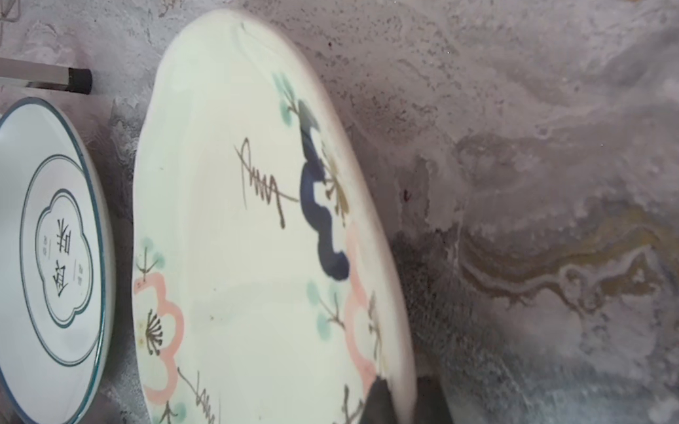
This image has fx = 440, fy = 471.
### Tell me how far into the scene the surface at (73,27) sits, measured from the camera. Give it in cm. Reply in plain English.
In camera coordinates, the surface at (73,27) has a depth of 33.2 cm.

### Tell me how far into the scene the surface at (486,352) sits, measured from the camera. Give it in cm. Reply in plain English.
In camera coordinates, the surface at (486,352) has a depth of 12.9 cm.

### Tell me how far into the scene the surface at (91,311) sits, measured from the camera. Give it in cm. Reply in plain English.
In camera coordinates, the surface at (91,311) has a depth of 31.2 cm.

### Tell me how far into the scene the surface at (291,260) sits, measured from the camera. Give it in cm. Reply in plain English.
In camera coordinates, the surface at (291,260) has a depth of 17.1 cm.

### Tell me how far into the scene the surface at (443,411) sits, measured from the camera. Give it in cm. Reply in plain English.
In camera coordinates, the surface at (443,411) has a depth of 8.6 cm.

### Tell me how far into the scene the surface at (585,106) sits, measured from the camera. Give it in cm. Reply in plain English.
In camera coordinates, the surface at (585,106) has a depth of 10.2 cm.

